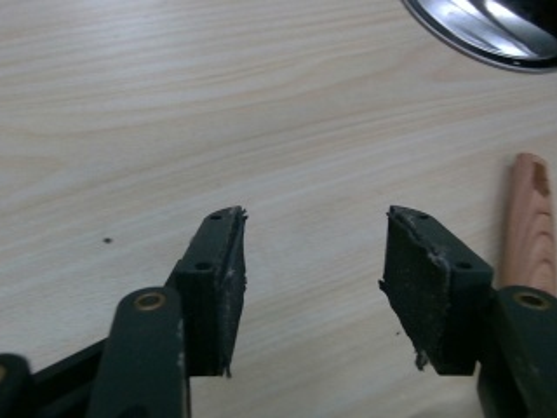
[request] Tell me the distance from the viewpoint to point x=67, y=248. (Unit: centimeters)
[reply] about 15.3cm
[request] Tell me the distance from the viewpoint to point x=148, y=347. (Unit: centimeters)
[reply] about 5.9cm
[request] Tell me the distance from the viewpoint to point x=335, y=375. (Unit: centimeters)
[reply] about 14.6cm
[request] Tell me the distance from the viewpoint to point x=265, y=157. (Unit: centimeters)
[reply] about 18.2cm
